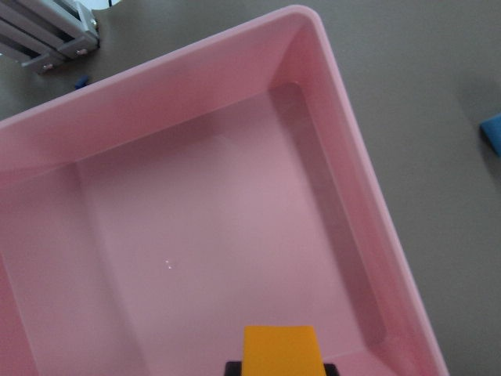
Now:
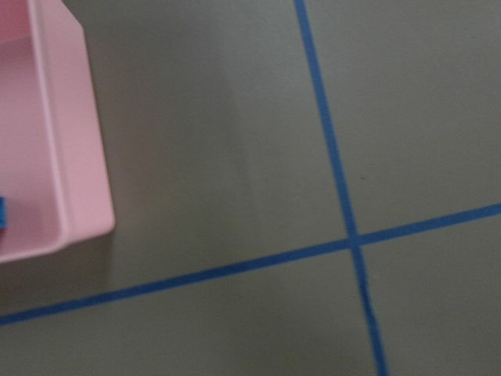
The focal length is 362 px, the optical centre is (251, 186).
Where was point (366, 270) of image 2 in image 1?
out of view
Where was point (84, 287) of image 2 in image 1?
out of view
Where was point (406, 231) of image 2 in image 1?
out of view
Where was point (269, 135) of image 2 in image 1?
out of view
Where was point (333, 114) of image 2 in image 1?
out of view
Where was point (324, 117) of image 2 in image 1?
out of view
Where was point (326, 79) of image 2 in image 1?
out of view
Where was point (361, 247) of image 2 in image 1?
out of view
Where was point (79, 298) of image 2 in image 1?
out of view
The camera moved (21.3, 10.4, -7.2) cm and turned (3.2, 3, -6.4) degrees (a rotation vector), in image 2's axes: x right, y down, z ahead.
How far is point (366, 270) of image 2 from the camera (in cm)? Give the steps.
Same point in image 1: out of view, so can't triangulate
Depth ≈ 34.0 cm
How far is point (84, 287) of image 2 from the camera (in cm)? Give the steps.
Same point in image 1: out of view, so can't triangulate
Depth ≈ 35.6 cm
